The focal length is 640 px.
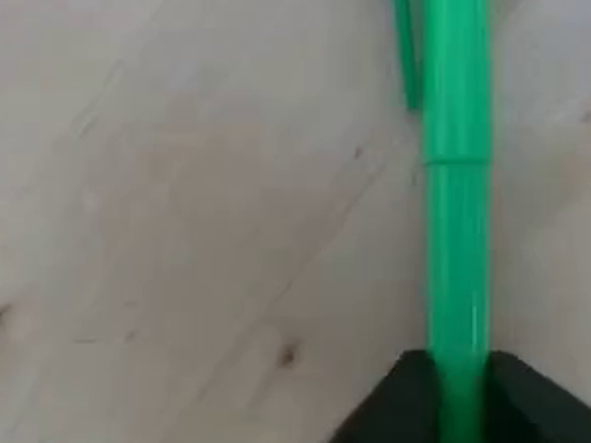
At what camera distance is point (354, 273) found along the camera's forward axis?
105 mm

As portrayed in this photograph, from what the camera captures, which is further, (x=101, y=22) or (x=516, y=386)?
(x=101, y=22)

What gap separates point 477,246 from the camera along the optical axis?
93 mm

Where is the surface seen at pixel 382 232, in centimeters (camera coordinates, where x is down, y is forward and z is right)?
(0.2, 10.4, 1.4)

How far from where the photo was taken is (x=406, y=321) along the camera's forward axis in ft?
0.341

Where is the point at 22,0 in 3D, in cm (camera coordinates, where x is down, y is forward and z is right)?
(-3.5, 11.2, -4.3)

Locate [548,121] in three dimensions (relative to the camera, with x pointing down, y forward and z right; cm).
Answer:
(-1.6, 10.0, 4.1)

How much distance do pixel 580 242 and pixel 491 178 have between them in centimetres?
1.8

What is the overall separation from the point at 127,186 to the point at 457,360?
0.060 meters

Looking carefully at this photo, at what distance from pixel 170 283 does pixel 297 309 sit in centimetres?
2.1

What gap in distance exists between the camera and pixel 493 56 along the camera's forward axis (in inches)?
3.97

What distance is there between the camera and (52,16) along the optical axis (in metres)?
0.112

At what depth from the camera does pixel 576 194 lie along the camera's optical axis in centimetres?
10.0

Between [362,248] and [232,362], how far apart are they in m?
0.029

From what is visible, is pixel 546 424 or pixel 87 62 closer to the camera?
pixel 546 424

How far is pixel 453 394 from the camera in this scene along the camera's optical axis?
93 millimetres

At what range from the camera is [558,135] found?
0.328 ft

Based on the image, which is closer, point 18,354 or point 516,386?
point 516,386

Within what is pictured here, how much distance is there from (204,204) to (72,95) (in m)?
0.028

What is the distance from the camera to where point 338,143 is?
0.105 m

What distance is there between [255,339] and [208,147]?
3.2 cm
